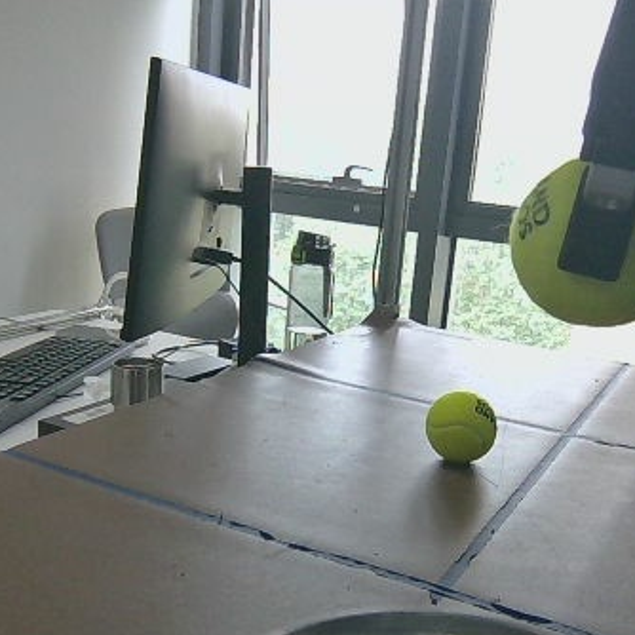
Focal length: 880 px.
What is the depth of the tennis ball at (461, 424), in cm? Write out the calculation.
Actual size ≈ 6.7 cm
Endpoints: (461, 390), (461, 462)
Size in pixels = 462 − 390 = 72 px
Depth = focal length × actual size / size in pixels = 880 × 6.7 / 72 = 81.9 cm
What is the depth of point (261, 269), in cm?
122.1
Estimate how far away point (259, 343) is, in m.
1.248
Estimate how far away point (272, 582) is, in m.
0.583
